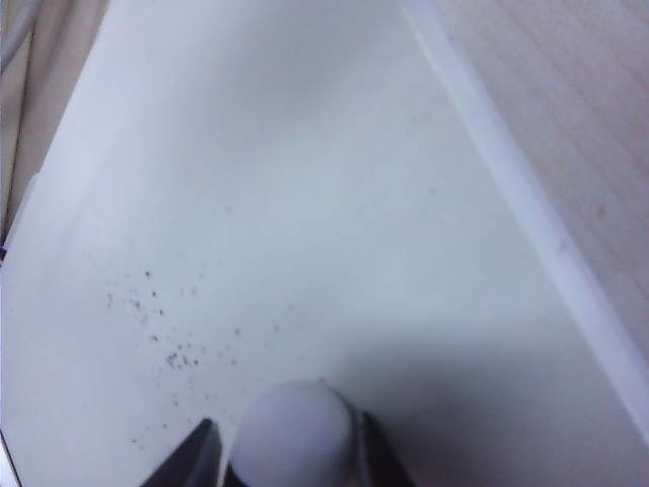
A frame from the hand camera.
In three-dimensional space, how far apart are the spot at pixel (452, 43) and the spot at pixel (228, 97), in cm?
6
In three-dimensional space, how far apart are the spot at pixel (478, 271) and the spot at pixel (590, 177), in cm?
6
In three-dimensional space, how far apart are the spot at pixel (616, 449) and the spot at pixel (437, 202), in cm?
5
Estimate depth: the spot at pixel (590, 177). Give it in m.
0.12
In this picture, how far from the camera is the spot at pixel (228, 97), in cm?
12
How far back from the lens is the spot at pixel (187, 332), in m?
0.14
